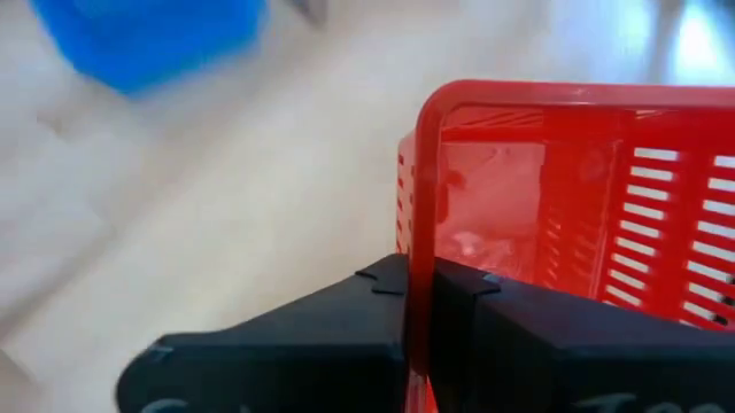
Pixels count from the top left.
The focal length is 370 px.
Question: Camera distance of the point at x=330, y=146?
1. 20 inches
2. 6 inches
3. 9 inches
4. 14 inches
Answer: 4. 14 inches

Question: The point at x=234, y=91 to the point at x=517, y=26, how far?
1. 18 inches
2. 9 inches
3. 12 inches
Answer: 3. 12 inches

Question: Tell me the distance from the camera to the point at x=179, y=41.
1. 6 inches
2. 12 inches
Answer: 2. 12 inches

Question: what is distance between the point at x=179, y=41 and the point at x=330, y=146
1. 28 inches
2. 13 inches
3. 6 inches
Answer: 3. 6 inches

Question: How far is the point at x=356, y=200 from me, looking through this camera?
1. 13 inches
2. 22 inches
Answer: 1. 13 inches

Question: which of the point at x=234, y=91 and the point at x=517, y=26 does the camera see from farther away
1. the point at x=234, y=91
2. the point at x=517, y=26
Answer: 2. the point at x=517, y=26

